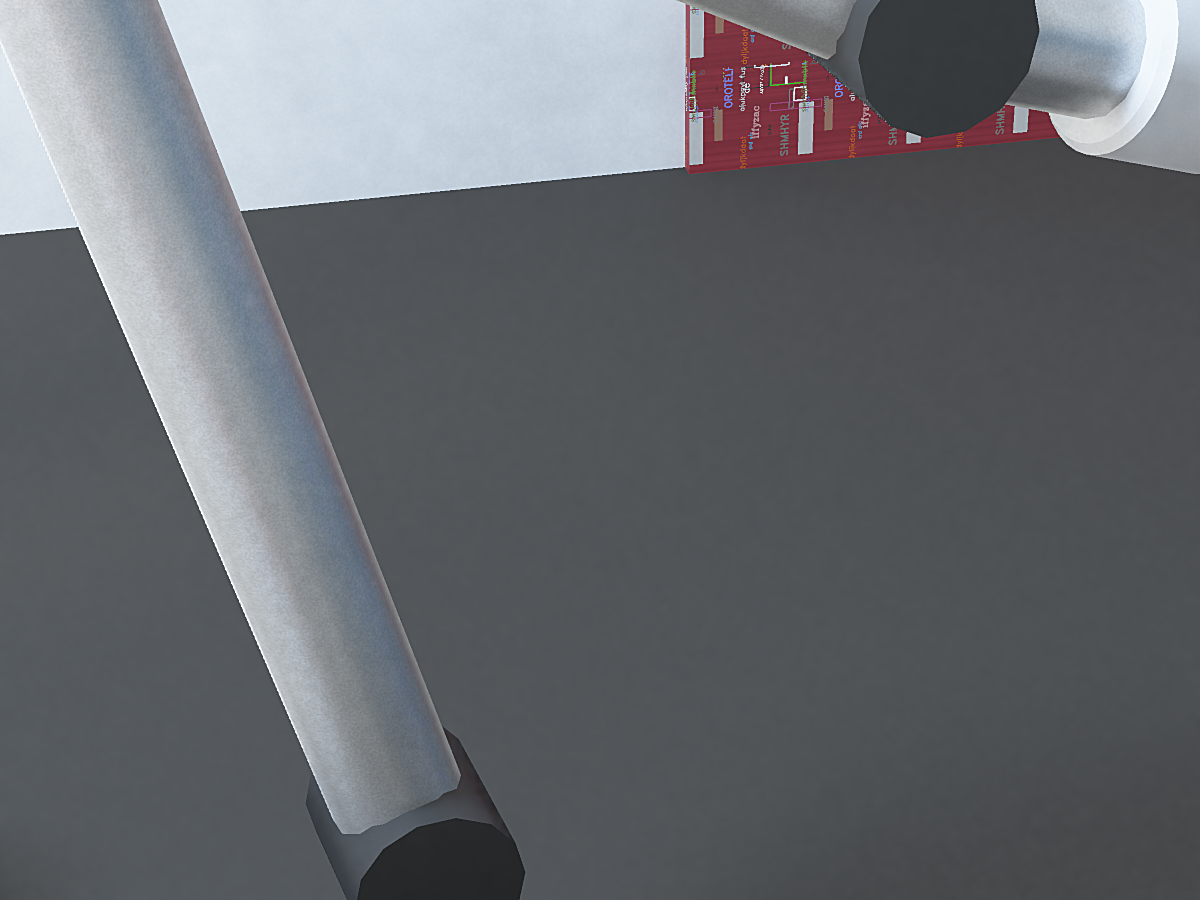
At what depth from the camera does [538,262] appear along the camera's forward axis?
152.9cm

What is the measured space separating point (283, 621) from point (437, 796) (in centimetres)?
8.4

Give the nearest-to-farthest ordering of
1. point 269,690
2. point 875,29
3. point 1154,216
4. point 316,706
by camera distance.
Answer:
point 875,29, point 316,706, point 269,690, point 1154,216

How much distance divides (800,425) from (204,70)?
40.4 cm

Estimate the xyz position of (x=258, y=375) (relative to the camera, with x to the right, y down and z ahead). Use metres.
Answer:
(-0.094, -0.020, 0.787)

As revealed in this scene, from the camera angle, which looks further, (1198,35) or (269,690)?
(269,690)

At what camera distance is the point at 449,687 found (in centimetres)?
118.0

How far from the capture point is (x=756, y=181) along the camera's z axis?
1.62 metres

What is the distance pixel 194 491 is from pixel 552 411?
578 mm

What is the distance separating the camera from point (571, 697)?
1.17 meters

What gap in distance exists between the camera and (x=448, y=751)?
88.5 centimetres

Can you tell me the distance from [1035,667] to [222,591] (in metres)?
0.35

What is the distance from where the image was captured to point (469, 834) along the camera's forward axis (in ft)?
2.87

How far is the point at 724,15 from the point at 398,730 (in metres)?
0.24

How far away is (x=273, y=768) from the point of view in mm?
1132

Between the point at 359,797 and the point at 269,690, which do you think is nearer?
the point at 359,797

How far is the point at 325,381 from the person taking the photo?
1.41 metres

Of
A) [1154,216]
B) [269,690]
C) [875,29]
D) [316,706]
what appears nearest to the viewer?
[875,29]

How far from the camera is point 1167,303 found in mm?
1479

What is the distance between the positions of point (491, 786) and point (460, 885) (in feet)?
0.78

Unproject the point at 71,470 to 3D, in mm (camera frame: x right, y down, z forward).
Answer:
(-247, 10, 1340)

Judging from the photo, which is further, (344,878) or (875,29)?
(344,878)

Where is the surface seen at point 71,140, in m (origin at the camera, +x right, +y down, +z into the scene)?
(-0.136, -0.080, 0.740)
